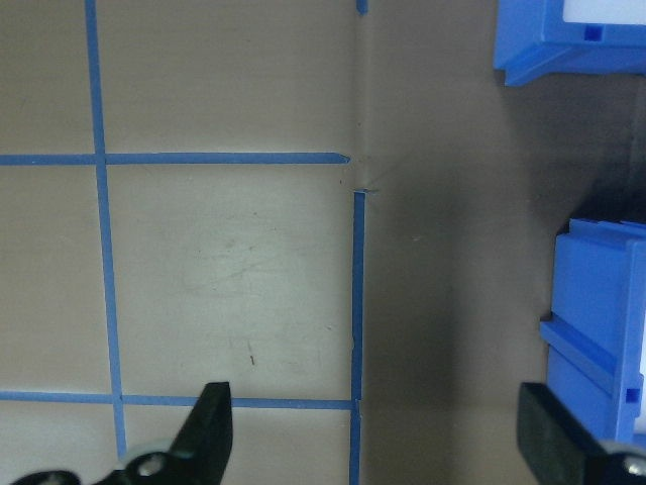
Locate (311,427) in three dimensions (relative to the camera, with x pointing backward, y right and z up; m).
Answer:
(-0.471, -0.016, -0.186)

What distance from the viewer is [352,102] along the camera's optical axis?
0.420 m

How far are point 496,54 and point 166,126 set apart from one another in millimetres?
302

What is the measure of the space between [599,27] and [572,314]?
0.750 ft

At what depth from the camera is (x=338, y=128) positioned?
424 millimetres

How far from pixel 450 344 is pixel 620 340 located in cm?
16.0

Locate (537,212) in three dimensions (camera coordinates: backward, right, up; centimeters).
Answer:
(-42.6, 19.2, 2.8)

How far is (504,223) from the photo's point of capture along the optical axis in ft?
1.409

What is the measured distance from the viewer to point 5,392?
0.484 meters

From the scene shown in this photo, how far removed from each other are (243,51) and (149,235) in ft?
0.634

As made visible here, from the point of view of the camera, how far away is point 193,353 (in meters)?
0.465

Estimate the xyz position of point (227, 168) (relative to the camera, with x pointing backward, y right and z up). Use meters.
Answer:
(-0.435, -0.093, 0.070)

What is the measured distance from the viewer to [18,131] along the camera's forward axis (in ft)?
1.444

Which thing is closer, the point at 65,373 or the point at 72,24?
the point at 72,24

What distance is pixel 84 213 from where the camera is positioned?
0.449 m

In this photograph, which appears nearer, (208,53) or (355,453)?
(208,53)

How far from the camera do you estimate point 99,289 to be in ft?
1.509

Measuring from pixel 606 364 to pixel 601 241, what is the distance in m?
0.091

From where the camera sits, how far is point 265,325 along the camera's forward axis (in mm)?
456

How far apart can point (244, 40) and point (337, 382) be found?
0.332m

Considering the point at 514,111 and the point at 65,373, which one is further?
the point at 65,373
